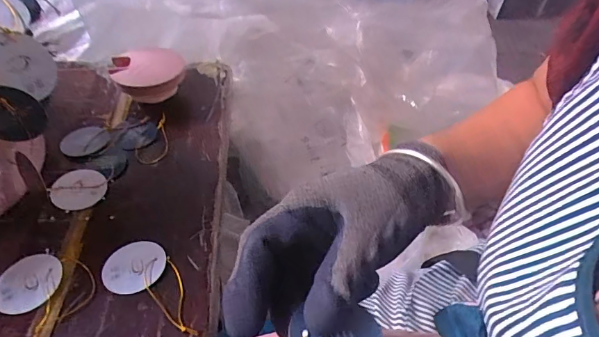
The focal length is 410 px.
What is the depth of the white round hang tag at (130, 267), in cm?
36.1
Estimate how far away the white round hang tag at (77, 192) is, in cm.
41.4
